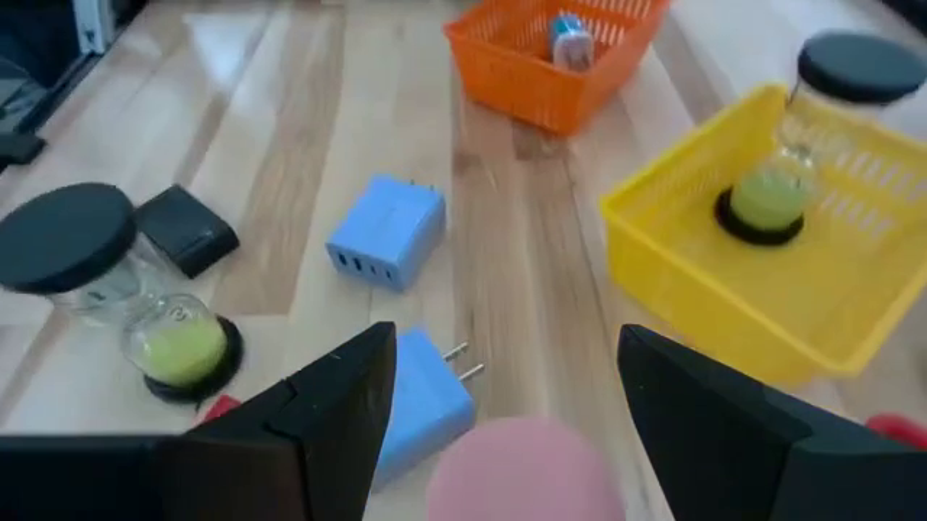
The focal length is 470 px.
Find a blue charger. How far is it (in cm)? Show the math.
Position in the image: (384, 239)
Edge pixels: (361, 277), (417, 186)
Size in the image = sqrt((417 - 361)**2 + (277 - 186)**2) = 107 px
Actual size ~ 6.0 cm
Depth = focal length * actual size / size in the image = 470 * 6.0 / 107 = 26.4 cm
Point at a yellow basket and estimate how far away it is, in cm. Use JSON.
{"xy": [790, 310], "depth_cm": 23.7}
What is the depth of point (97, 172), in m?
0.326
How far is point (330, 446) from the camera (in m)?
0.069
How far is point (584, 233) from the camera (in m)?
0.276
